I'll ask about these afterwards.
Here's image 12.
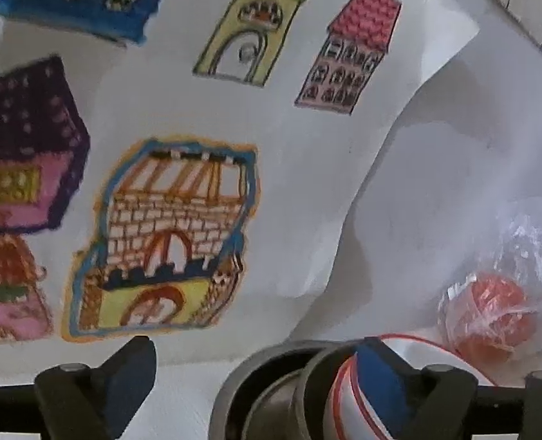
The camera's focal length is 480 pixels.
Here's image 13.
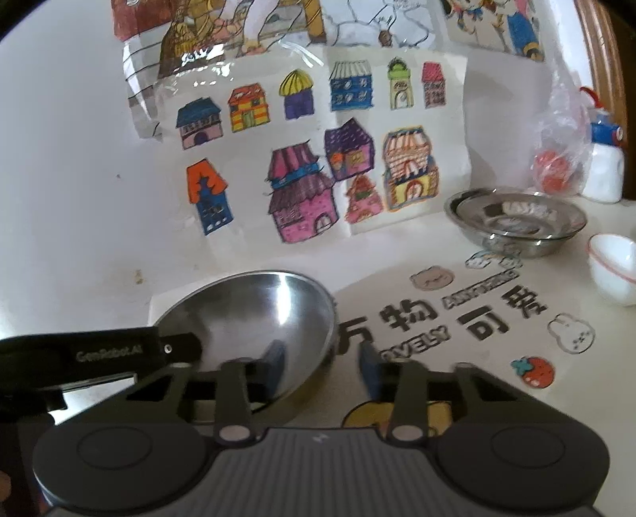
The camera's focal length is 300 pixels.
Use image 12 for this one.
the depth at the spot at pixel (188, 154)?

188 millimeters

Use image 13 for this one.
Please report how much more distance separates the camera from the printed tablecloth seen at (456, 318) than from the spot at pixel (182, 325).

29 millimeters

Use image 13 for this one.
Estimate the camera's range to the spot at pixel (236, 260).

334 millimeters

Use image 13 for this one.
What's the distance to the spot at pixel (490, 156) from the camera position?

368 millimeters

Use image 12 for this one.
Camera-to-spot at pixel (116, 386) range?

100 millimeters

